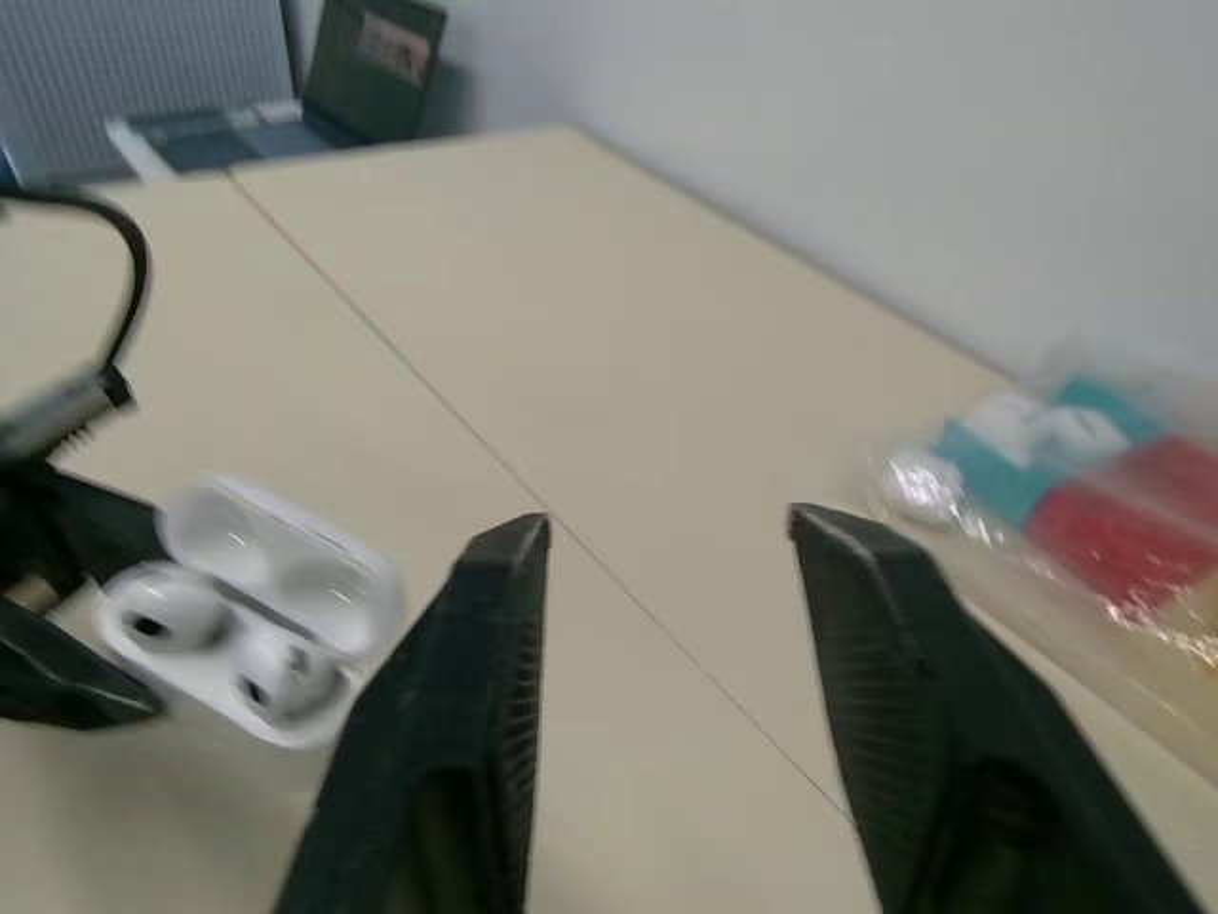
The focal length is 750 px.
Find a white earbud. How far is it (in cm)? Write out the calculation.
Pixel: (286, 675)
Edge pixels: (258, 633), (308, 709)
Apparent size = √((308 - 258)² + (709 - 633)²) = 91 px
Physical size ≈ 1.6 cm
Depth = focal length × physical size / apparent size = 750 × 1.6 / 91 = 13.2 cm
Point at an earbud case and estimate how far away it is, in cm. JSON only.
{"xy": [290, 572], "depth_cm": 14.1}
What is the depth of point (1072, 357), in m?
0.529
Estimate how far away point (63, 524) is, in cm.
17.9
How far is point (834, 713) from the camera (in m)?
0.085
